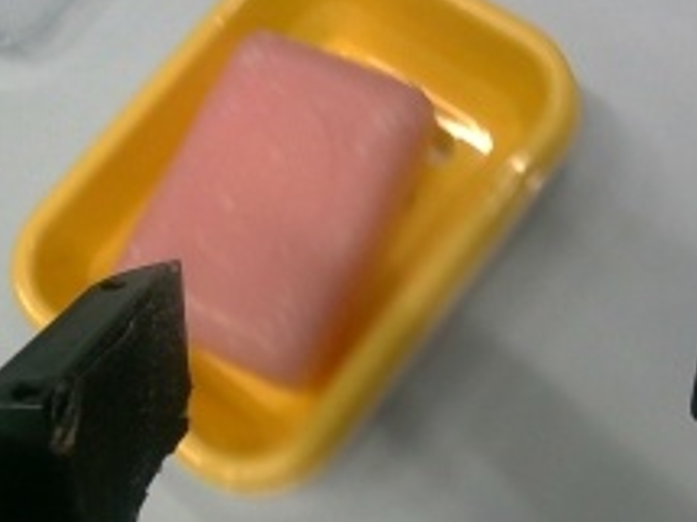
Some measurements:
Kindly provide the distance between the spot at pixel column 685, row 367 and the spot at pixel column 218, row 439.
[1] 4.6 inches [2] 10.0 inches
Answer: 1
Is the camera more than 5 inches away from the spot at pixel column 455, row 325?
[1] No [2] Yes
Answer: 2
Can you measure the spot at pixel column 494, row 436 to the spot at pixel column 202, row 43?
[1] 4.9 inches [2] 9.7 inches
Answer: 1
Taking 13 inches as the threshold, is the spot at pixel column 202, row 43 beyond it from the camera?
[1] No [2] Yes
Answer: 1
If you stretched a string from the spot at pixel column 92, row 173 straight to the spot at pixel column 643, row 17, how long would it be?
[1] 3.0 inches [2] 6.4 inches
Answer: 2
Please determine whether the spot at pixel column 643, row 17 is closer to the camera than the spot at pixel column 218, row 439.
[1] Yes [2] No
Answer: 2
